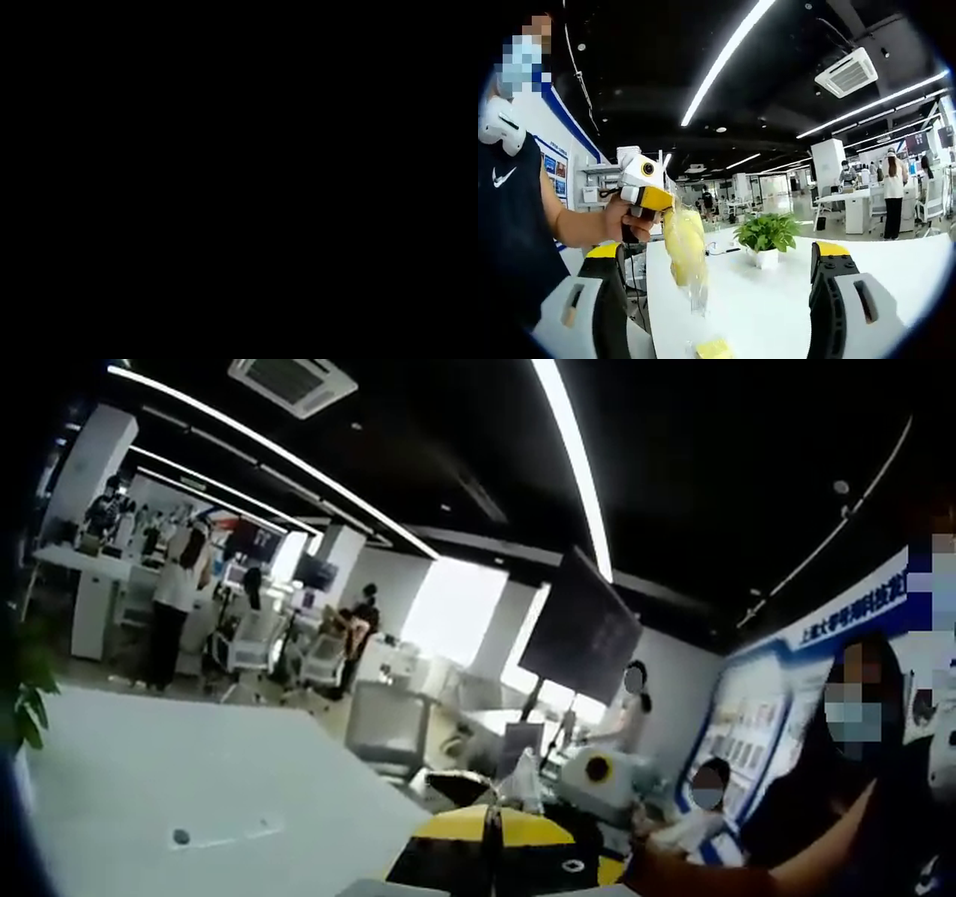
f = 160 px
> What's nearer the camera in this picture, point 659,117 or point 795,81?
Point 795,81.
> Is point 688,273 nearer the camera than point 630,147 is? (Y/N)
Y.
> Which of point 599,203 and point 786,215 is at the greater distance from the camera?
Point 599,203.
